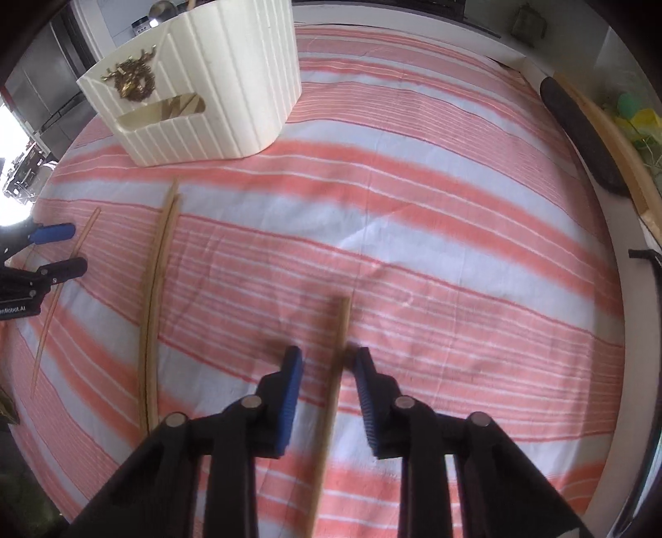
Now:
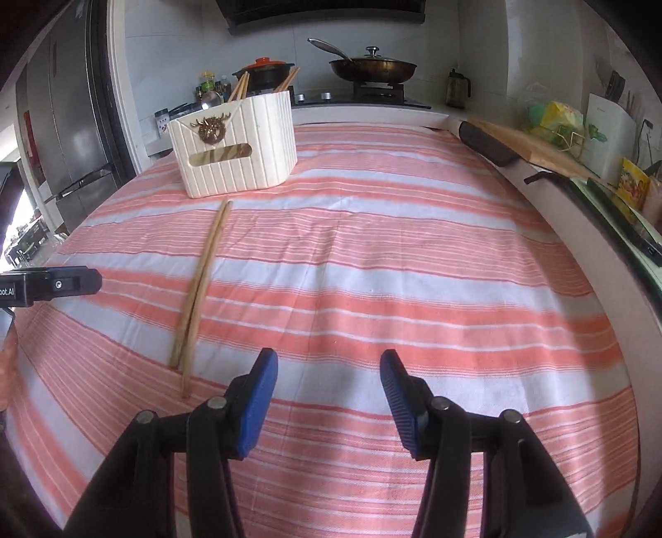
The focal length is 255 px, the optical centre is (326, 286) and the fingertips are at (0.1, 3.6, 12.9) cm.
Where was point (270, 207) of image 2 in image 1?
[238, 220]
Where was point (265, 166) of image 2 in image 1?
[232, 126]
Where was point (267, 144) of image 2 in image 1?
[232, 89]
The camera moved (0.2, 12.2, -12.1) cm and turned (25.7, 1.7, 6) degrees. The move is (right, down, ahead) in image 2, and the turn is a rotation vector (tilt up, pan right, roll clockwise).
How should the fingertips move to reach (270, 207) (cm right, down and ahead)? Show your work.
In image 1: (238, 220)
Lens distortion: small
Without the rotation = (238, 220) rotated by (-25.7, -1.7, -6) degrees = (229, 346)
Parallax in y = 346 - 207 = 139 px
Pixels from centre = 346 - 286 = 60 px
Depth = (focal length × move down - pixels from centre × move ahead) / parallax = (255 × 12.2 - 60 × (-12.1)) / 139 = (3111 - (-726)) / 139 = 3837 / 139 = 27.6 cm
Right of the camera ≈ -6.4 cm
Down from the camera ≈ -8.9 cm
Offset = (right, down, depth) - fingertips = (-6.4, -8.9, 27.6) - (0.1, 3.6, 12.9) = (-6.5, -12.5, 14.7) cm
Would closing now pinch that exact spot? no
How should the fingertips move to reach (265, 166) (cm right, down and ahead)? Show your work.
In image 1: (232, 126)
Lens distortion: large, but it mostly cancels out here
Without the rotation = (232, 126) rotated by (-25.7, -1.7, -6) degrees = (229, 265)
Parallax in y = 265 - 166 = 99 px
Pixels from centre = 265 - 286 = -21 px
Depth = (focal length × move down - pixels from centre × move ahead) / parallax = (255 × 12.2 - (-21) × (-12.1)) / 99 = (3111 - 254.1) / 99 = 2856.9 / 99 = 28.9 cm
Right of the camera ≈ -7.8 cm
Down from the camera ≈ -15.0 cm
Offset = (right, down, depth) - fingertips = (-7.8, -15.0, 28.9) - (0.1, 3.6, 12.9) = (-7.9, -18.6, 16.0) cm
Would closing now pinch that exact spot? no
